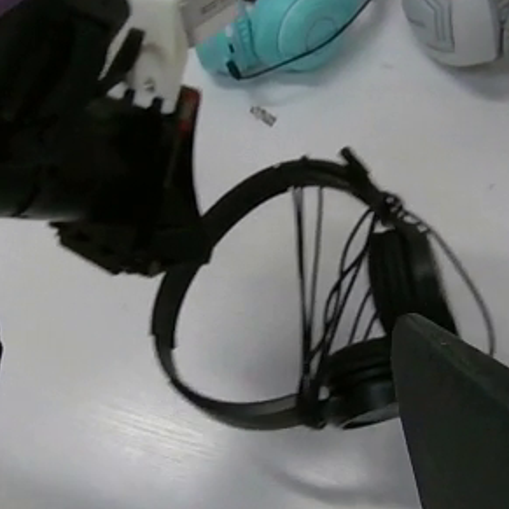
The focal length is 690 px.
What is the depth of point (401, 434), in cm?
44.5
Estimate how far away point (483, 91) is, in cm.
54.8
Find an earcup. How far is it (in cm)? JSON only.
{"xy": [301, 9], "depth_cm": 55.9}
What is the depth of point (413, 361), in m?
0.14
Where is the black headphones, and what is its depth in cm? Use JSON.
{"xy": [348, 390], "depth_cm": 32.4}
